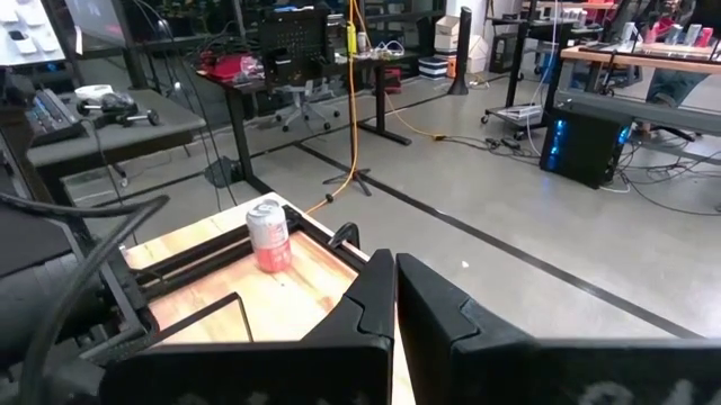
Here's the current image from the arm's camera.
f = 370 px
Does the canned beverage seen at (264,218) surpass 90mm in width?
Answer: no
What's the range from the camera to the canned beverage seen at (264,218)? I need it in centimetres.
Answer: about 60.0cm
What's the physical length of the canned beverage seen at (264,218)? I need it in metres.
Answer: about 0.129m
